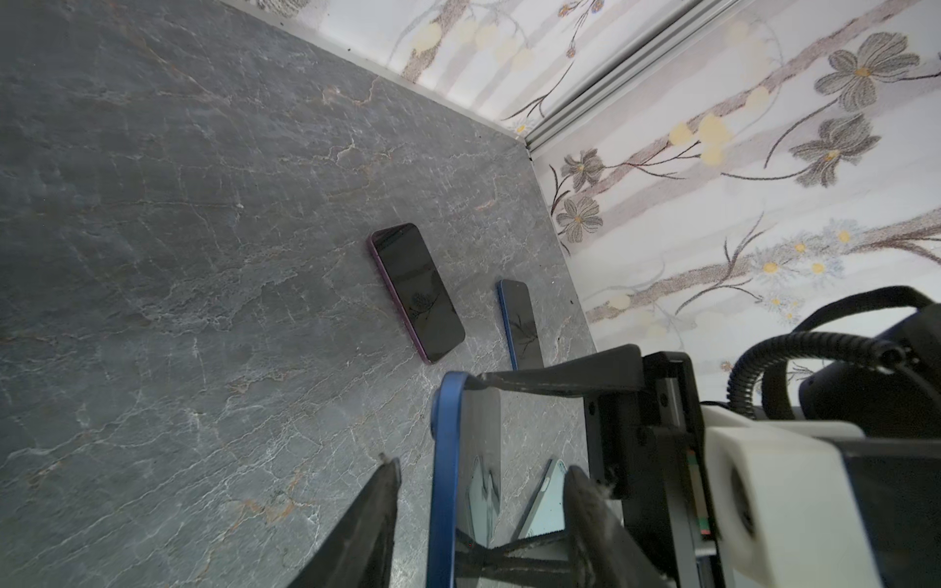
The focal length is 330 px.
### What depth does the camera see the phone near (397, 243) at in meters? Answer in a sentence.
In this image, the depth of the phone near (397, 243) is roughly 0.360 m.

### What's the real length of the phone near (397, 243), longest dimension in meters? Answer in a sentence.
The object referred to as the phone near (397, 243) is roughly 0.144 m long.

